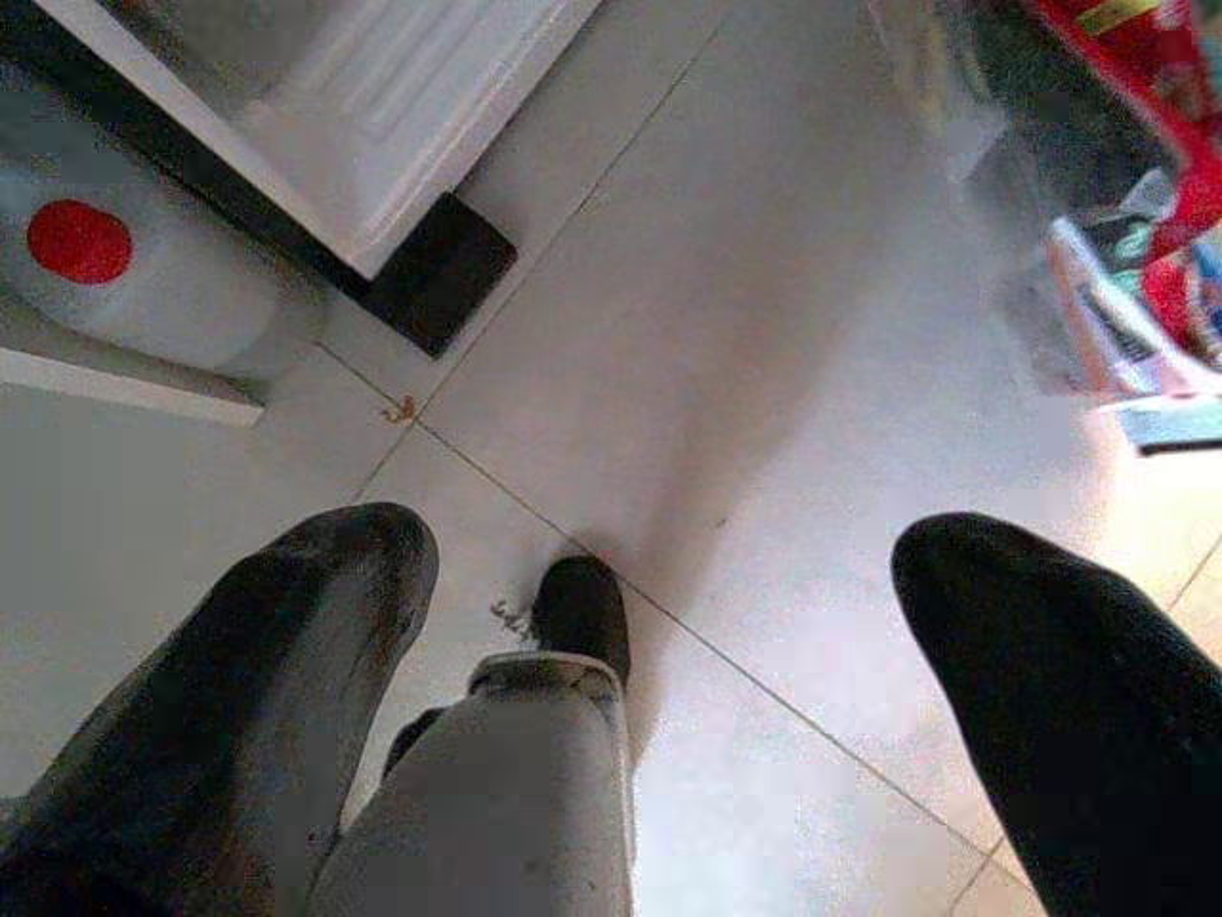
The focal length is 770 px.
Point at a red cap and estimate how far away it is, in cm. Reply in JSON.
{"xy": [81, 243], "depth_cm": 39.5}
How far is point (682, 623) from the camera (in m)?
0.61
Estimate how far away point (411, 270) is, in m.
0.58
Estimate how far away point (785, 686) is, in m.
0.61
